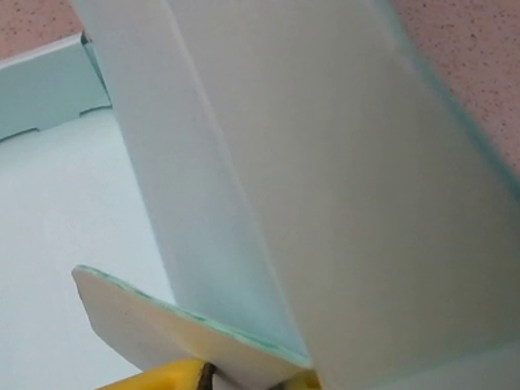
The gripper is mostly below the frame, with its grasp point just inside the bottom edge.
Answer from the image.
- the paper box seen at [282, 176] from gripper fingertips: 4.1 cm
